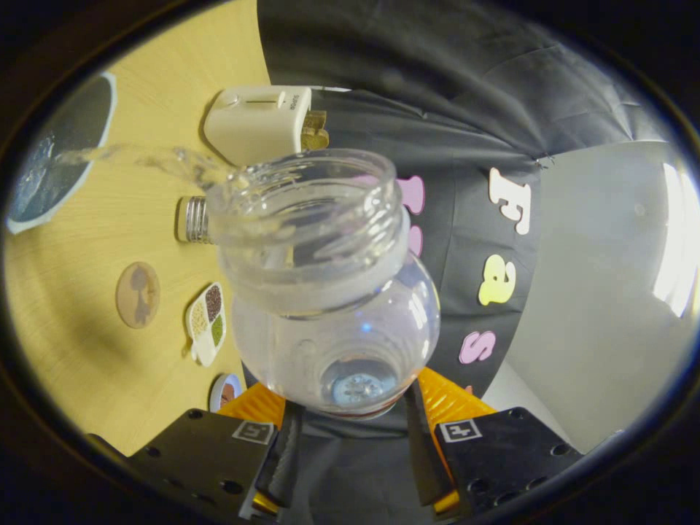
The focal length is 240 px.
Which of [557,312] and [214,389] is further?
[557,312]

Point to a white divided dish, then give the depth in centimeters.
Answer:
(207, 324), 36.5 centimeters

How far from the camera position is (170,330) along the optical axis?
10.70 inches

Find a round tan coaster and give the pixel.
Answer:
(138, 294)

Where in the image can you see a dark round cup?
(56, 147)

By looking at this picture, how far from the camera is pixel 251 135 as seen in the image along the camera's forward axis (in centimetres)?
30.1

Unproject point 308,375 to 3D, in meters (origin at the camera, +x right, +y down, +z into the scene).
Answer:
(-0.015, 0.046, 0.077)

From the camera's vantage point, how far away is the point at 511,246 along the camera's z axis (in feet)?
3.362

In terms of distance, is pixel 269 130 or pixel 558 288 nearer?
pixel 269 130

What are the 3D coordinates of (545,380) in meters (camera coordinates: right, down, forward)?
(1.357, 0.933, 1.029)

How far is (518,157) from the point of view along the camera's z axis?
1040 mm

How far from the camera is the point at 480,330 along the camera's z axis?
0.997m

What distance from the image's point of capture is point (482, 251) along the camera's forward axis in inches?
38.20

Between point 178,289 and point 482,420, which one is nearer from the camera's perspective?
point 482,420

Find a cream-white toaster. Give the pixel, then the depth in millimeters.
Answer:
(259, 123), 284 millimeters

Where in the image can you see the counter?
[106,219]

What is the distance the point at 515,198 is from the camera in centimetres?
102.9

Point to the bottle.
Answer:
(326, 292)

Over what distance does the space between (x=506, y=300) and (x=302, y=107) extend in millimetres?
1253

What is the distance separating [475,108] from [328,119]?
67.0cm

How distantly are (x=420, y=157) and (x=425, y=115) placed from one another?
277mm

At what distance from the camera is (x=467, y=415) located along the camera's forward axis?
0.236 feet

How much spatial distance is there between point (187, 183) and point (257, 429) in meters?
0.391
